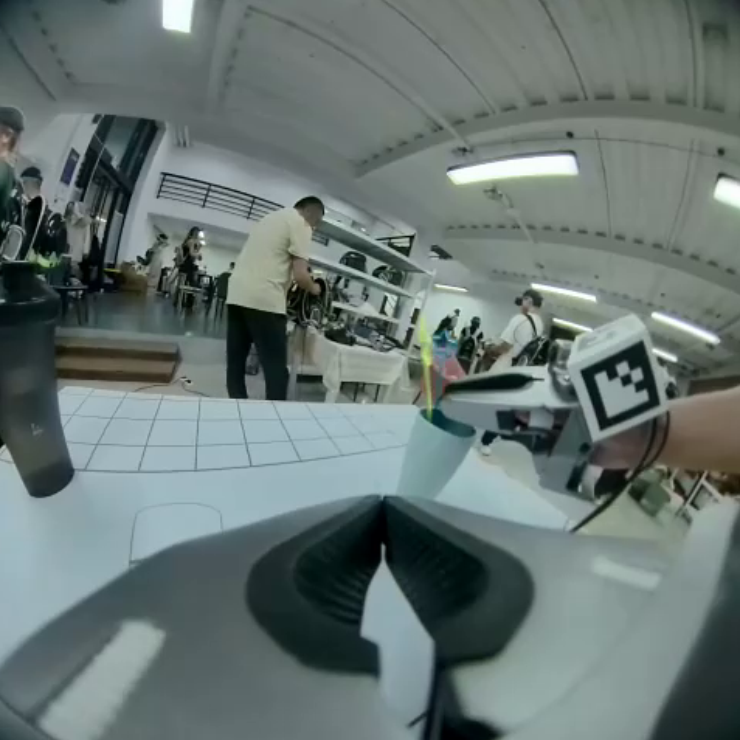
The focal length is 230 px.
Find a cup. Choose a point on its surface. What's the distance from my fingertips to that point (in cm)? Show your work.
Where the fingertips would meet: pixel (393, 487), depth ≈ 11.0 cm
Cup: pixel (438, 447), depth ≈ 25.7 cm
Forward = object depth - fingertip depth = 25.7 - 11.0 = 14.7 cm
Right of the fingertips ≈ 6.1 cm
Down from the fingertips ≈ 2.4 cm
Distance = sqrt(forward^2 + right^2 + down^2) = sqrt(14.7^2 + 6.1^2 + 2.4^2) = 16.1 cm
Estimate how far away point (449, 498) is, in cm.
32.9
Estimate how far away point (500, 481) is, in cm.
40.5
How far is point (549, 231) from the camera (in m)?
2.43
